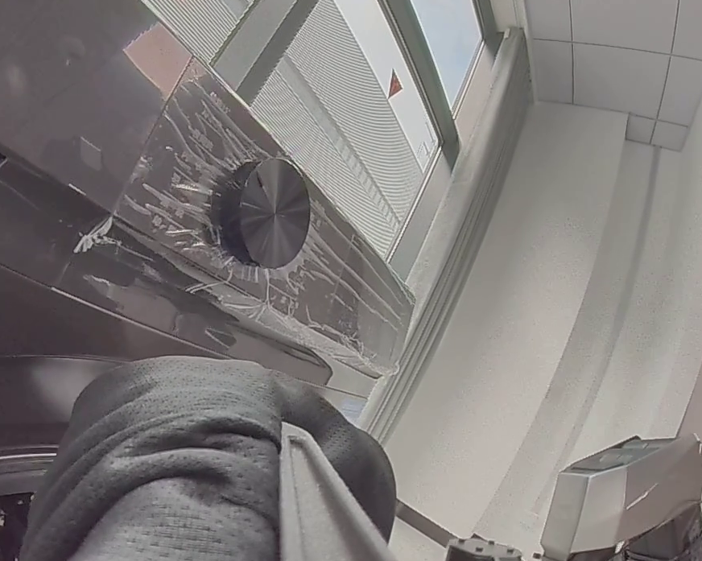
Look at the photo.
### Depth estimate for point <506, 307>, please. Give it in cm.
241.0 centimeters

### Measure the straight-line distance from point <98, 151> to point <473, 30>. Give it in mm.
2572 millimeters

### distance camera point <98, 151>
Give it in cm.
13.3 centimeters

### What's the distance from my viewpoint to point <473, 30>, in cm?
214.8 centimeters

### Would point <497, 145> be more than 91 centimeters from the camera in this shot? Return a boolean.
true

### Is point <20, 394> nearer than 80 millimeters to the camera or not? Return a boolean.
false

